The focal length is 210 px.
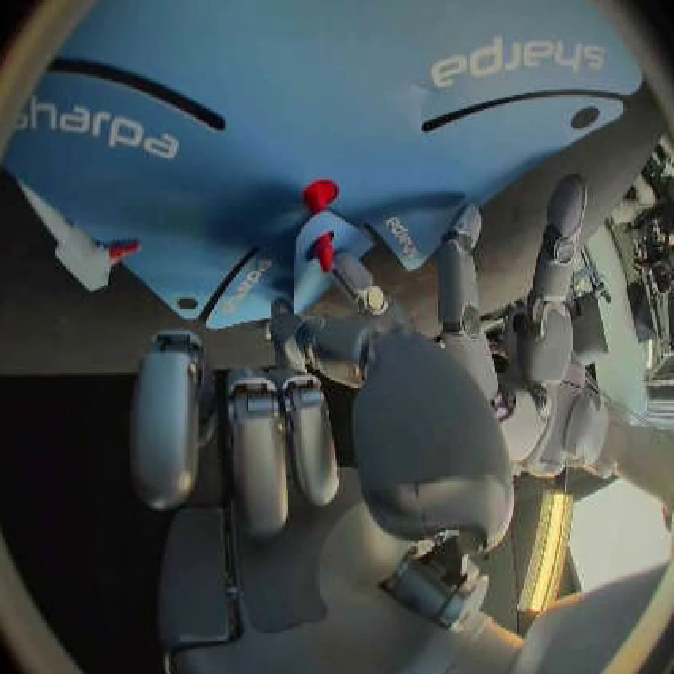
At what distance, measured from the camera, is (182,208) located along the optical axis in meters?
0.07

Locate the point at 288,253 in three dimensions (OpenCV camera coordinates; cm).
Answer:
(-2.7, -3.8, 11.7)

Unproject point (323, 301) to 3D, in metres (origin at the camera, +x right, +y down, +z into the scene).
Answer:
(-0.012, -0.026, 0.192)

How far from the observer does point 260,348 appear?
25.0 cm

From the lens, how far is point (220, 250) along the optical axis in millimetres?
96

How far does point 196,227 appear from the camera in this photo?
7.8 cm

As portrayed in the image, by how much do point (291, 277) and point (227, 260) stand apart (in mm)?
45

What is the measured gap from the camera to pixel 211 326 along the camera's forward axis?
0.16 meters

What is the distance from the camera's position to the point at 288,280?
14.0cm

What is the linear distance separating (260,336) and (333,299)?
0.273 feet

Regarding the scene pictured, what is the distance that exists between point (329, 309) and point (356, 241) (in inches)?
3.84

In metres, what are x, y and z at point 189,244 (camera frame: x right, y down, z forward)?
(-0.069, -0.035, 0.084)

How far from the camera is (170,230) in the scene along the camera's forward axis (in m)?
0.07

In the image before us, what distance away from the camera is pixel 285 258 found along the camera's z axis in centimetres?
12.0

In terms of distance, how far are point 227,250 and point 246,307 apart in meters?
0.06

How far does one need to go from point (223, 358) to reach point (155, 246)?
0.18 metres

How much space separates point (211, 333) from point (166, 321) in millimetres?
45

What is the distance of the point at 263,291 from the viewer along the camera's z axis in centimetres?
14.1
